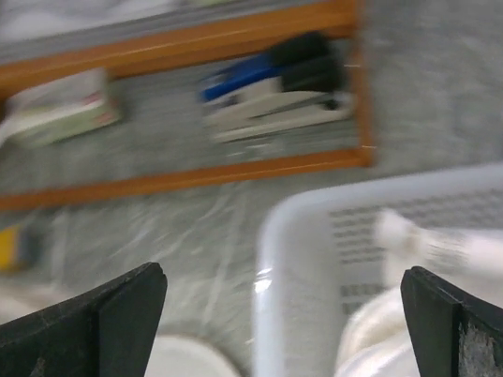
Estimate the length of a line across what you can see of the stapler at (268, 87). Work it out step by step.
Physical span ≈ 14.5 cm
Opposite edges: (204, 100), (344, 73)
Span in pixels = √((344 - 204)² + (100 - 73)²) = 143 px
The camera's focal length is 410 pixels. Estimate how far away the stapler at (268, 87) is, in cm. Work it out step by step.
Depth = focal length × physical span / span in pixels = 410 × 14.5 / 143 = 41.6 cm
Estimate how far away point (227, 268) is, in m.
0.40
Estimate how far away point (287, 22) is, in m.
0.29
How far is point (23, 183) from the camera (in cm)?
48.8
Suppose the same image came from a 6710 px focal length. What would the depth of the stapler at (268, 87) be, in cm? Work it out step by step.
Depth = focal length × physical span / span in pixels = 6710 × 14.5 / 143 = 680.4 cm
